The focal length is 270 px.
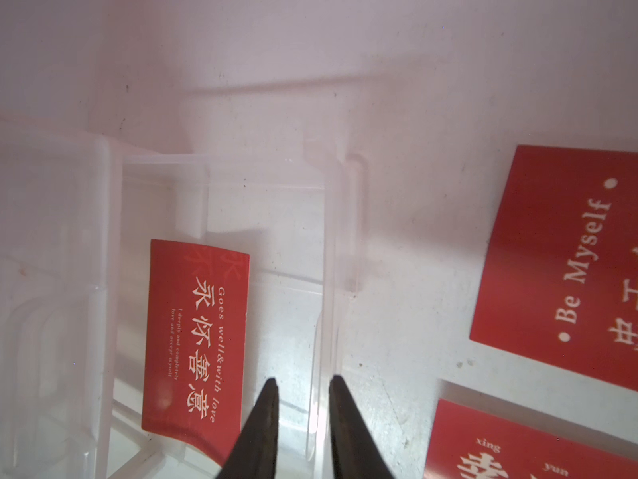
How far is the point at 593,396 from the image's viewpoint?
0.427 feet

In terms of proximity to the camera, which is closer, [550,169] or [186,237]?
[550,169]

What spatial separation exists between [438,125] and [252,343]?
175mm

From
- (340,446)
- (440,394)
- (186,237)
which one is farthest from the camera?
(186,237)

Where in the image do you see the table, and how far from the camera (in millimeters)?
[412,289], 154 millimeters

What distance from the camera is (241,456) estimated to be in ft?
0.203

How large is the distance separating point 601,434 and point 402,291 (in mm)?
102

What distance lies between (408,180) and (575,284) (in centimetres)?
8.8

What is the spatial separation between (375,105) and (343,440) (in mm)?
152

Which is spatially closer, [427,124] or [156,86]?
[427,124]

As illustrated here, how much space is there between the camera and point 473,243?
0.144 meters

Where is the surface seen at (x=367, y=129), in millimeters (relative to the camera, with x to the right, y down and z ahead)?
(28, -60, 159)

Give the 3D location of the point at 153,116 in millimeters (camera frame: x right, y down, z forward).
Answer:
(-139, -96, 217)

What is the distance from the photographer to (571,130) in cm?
12.9

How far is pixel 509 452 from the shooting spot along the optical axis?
141mm

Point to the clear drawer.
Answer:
(330,248)

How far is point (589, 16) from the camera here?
0.126 metres

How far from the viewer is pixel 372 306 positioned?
0.531 feet

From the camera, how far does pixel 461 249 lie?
5.73 inches
